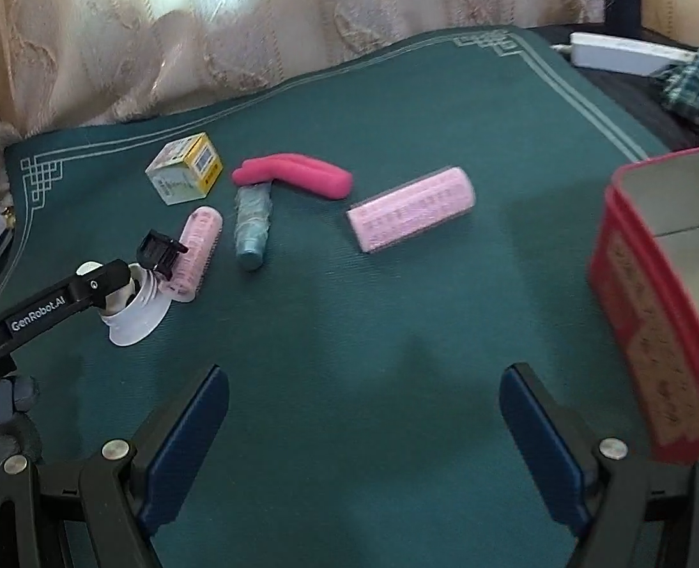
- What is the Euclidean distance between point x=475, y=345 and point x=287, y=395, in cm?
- 9.5 centimeters
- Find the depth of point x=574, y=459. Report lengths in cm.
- 6.7 centimeters
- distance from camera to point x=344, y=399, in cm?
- 18.1 centimeters
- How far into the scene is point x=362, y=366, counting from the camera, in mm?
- 189 millimeters
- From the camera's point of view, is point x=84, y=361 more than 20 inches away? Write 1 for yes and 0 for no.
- 0
